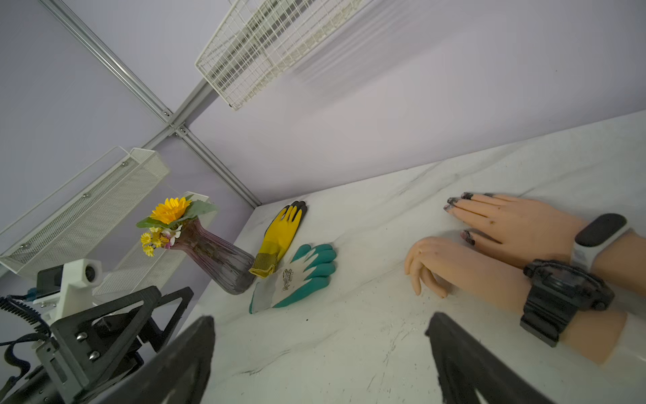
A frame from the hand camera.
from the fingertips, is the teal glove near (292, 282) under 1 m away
yes
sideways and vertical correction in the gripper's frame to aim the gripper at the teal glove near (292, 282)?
left: 0.058 m, down: 0.273 m
